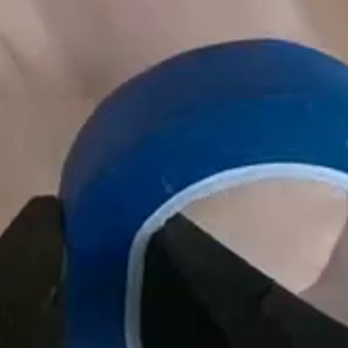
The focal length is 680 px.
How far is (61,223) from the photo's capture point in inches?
3.70

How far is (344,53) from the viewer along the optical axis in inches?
5.62

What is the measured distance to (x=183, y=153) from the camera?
87 millimetres

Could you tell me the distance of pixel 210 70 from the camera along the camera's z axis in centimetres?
9.4

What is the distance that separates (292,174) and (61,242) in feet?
0.100

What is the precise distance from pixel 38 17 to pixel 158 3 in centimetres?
2.3

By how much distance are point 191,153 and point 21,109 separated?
2.23 inches

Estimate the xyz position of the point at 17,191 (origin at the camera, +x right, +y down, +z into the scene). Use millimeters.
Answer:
(-33, 4, 141)

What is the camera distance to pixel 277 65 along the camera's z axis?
3.70 inches

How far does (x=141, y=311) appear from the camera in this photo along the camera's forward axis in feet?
0.304

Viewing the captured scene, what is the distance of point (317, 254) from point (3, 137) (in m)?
0.077

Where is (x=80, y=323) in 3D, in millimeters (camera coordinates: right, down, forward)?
(-13, 20, 93)

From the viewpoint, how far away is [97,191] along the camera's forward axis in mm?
87

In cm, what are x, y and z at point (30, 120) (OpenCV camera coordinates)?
(-2.9, -1.1, 13.4)

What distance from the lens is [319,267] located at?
0.167 meters

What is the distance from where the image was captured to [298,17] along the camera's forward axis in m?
0.137
